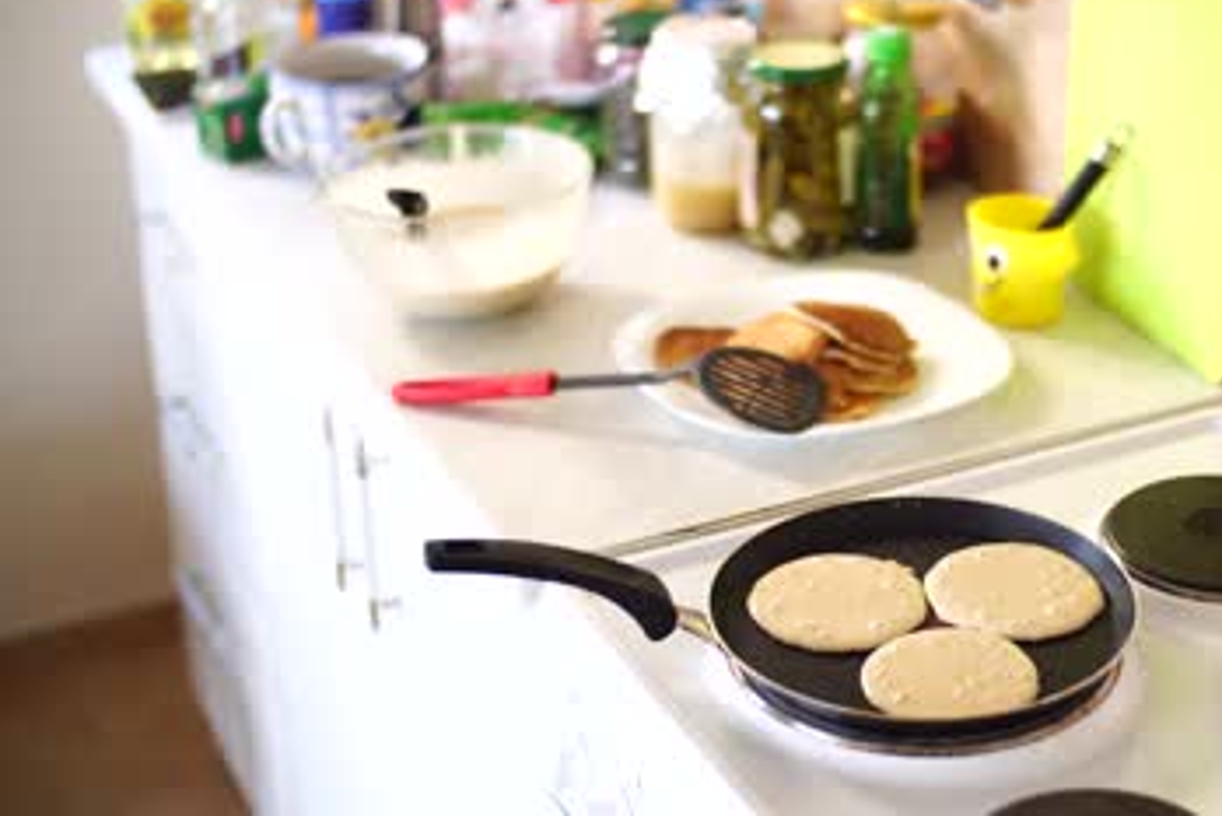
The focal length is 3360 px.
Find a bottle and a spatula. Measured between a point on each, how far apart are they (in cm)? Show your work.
Bottle: at (887, 145), depth: about 251.1 cm
Spatula: at (712, 372), depth: about 228.4 cm
Gap across the image: about 20.9 cm
Depth gap = 251.1 - 228.4 = 22.7 cm
Straight-line distance = sqrt(gap across the image^2 + depth gap^2) = sqrt(20.9^2 + 22.7^2) = 30.9 cm
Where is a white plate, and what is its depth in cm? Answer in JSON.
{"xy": [915, 306], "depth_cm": 242.9}
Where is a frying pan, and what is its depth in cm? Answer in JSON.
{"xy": [835, 674], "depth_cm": 201.1}
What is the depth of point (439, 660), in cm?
231.9
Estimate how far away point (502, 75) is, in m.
2.761
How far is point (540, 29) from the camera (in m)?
2.756
